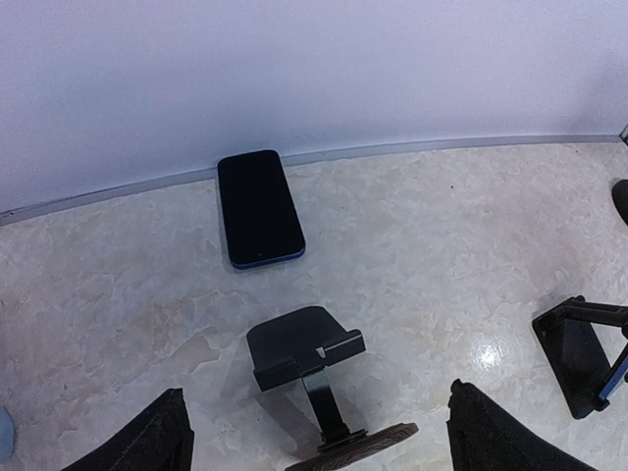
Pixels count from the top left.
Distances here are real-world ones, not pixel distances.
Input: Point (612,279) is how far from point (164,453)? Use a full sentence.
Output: Measured in 3D, the distance from point (164,453) to point (612,279) is 46.9 cm.
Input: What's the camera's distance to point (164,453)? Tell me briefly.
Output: The distance from the camera to point (164,453) is 7.6 cm.
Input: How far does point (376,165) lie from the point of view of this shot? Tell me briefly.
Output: Point (376,165) is at a depth of 39.1 cm.
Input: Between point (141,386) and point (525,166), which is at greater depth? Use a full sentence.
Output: From the camera's viewpoint, the farther of point (141,386) and point (525,166) is point (525,166).
